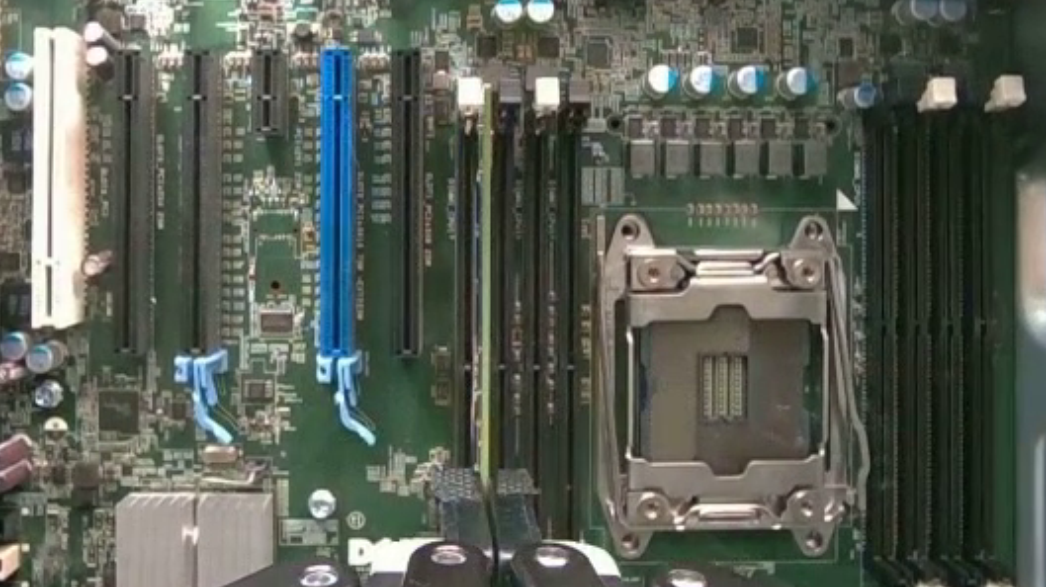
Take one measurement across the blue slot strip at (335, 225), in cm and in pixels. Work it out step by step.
Physical span ~ 11.0 cm
Endpoints: (325, 48), (347, 427)
Apparent span = sqrt((347 - 325)**2 + (427 - 48)**2) = 380 px
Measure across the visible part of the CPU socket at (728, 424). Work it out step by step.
Physical span ~ 8.4 cm
Endpoints: (728, 250), (728, 528)
Apparent span = 528 - 250 = 278 px
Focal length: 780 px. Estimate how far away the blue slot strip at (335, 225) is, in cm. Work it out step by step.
Distance = focal length * physical span / apparent span = 780 * 11.0 / 380 = 22.6 cm
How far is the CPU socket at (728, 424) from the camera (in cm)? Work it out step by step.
Distance = focal length * physical span / apparent span = 780 * 8.4 / 278 = 23.6 cm
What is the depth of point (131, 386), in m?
0.24
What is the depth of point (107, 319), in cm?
23.8
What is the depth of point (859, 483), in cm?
23.2
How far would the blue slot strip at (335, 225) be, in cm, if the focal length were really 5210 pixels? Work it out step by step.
Distance = focal length * physical span / apparent span = 5210 * 11.0 / 380 = 150.8 cm
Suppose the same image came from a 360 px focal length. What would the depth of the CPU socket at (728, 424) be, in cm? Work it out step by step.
Distance = focal length * physical span / apparent span = 360 * 8.4 / 278 = 10.9 cm
